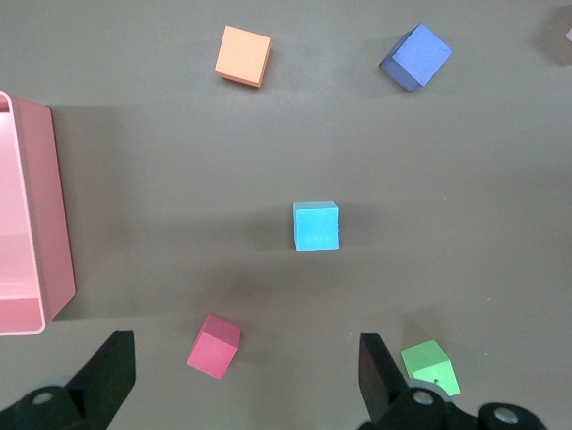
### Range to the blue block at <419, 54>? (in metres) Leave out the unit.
0.497

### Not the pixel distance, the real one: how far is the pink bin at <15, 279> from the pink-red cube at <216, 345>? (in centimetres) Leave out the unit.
34.0

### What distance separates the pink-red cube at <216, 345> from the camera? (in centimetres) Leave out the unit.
56.4

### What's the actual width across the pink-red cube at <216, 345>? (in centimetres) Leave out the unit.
6.2

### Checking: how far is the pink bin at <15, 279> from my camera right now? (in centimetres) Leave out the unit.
60.2

